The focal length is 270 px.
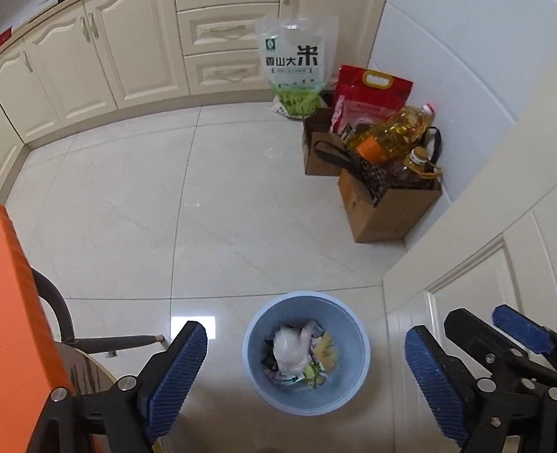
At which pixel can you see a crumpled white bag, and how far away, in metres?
[288,347], 0.637 metres

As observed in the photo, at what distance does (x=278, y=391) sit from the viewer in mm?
612

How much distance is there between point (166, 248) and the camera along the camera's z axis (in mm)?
907

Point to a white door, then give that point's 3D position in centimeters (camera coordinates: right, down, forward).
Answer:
(525, 275), at (33.0, 5.7, 26.8)

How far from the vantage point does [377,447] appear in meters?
0.603

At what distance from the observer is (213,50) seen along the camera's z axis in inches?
37.00

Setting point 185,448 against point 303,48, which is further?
point 303,48

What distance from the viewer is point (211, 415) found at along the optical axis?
658 mm

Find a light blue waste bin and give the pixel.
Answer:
[255, 364]

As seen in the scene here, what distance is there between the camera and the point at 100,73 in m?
0.925

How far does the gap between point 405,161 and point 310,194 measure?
40.9cm

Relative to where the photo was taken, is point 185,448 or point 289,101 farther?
point 289,101

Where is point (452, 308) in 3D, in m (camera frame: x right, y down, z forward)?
(0.327, 0.151, 0.446)

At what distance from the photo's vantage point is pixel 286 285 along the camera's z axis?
0.857m

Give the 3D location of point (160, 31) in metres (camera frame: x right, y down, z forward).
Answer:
(-0.470, -0.757, 0.823)

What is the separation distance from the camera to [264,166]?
107.5cm

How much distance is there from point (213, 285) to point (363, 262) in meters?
0.489

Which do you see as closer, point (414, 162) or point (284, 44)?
point (414, 162)

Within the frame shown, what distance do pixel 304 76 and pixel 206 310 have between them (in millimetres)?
885

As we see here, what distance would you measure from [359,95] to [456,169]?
354 millimetres
